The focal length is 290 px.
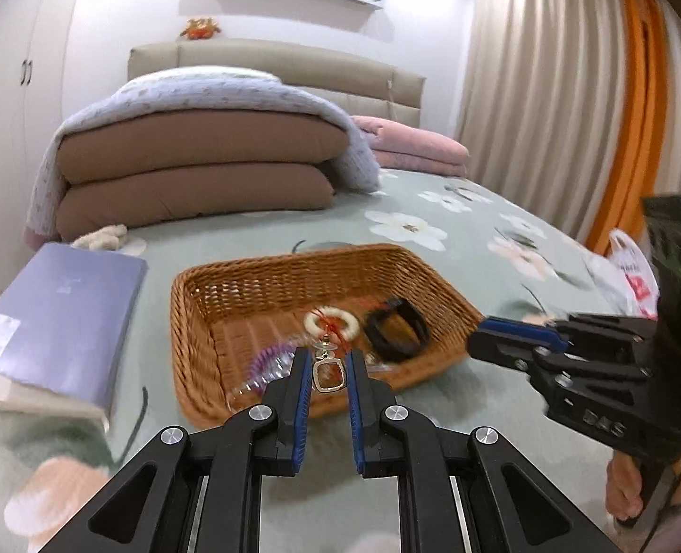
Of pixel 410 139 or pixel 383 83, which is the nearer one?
pixel 410 139

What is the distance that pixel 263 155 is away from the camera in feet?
1.807

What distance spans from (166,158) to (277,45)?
135.4cm

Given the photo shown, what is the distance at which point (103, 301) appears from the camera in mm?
256

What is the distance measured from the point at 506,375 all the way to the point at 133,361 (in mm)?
420

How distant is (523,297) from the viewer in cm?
46.5

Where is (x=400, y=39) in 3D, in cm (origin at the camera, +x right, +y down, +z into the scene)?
(45.7, -174.8, 158.8)

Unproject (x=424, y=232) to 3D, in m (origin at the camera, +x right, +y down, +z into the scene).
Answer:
(0.191, -0.100, 0.638)

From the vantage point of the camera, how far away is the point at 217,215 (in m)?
0.555

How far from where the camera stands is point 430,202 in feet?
2.891

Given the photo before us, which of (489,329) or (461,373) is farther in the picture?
(461,373)

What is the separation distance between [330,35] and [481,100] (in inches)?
47.87

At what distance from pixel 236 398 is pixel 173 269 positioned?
0.250 m

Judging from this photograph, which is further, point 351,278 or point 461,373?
point 351,278

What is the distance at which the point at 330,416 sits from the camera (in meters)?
0.234

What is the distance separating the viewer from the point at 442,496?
0.144 feet

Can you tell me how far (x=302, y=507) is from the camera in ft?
0.526
